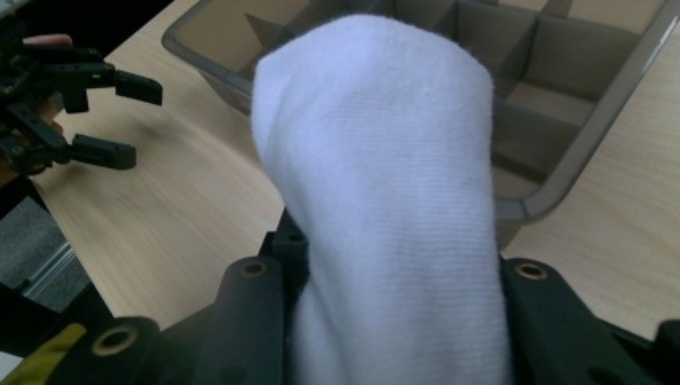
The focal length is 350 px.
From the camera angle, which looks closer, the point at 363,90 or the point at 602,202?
the point at 363,90

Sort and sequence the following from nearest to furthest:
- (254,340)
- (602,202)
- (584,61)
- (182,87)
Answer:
(254,340) → (602,202) → (584,61) → (182,87)

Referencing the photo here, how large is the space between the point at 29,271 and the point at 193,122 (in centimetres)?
129.3

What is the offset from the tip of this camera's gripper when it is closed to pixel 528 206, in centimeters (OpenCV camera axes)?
(6.5, -0.1, 2.3)

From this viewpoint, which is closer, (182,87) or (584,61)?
(584,61)

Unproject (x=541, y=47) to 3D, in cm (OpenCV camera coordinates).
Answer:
(13.9, -10.0, 23.9)

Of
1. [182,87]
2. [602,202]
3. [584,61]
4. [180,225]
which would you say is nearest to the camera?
[602,202]

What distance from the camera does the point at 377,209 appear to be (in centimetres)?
6.5

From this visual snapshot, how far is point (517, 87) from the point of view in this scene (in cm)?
26.0

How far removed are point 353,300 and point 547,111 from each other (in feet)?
0.798

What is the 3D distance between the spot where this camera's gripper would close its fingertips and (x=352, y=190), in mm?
47

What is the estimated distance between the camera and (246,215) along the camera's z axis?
0.269 m

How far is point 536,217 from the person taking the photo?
0.443ft

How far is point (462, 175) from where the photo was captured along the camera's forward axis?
0.070 metres

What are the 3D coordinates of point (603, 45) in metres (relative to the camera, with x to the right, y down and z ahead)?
(0.162, -0.090, 0.212)

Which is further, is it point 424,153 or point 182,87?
point 182,87

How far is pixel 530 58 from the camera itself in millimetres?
250

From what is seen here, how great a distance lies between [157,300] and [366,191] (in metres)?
0.246

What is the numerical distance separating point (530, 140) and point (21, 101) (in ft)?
1.150

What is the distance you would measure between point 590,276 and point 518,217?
0.092 meters

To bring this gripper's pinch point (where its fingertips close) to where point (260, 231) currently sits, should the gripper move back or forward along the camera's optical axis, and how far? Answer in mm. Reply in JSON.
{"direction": "forward", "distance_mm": 146}

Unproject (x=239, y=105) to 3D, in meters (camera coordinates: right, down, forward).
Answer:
(-0.085, -0.074, 0.296)

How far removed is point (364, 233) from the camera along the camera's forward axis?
0.209ft

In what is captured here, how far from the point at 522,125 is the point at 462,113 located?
15.3 centimetres

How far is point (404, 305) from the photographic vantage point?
60 mm

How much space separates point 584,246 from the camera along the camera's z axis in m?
0.196

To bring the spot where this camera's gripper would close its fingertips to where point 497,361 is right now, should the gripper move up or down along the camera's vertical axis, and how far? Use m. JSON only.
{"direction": "down", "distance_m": 0.024}
